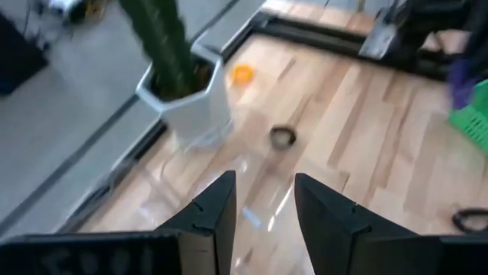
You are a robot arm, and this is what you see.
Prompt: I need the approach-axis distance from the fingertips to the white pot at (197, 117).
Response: 29.4 cm along the approach axis.

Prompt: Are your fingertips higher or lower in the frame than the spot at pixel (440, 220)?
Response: In the frame, the fingertips appear higher than the spot at pixel (440, 220).

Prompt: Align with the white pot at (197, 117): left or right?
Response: Left, no doubt.

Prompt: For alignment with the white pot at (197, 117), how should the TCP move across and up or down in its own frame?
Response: Go 9.1 cm to the left and 4.7 cm down.

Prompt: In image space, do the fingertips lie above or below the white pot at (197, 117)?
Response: In the picture, the fingertips are below the white pot at (197, 117).

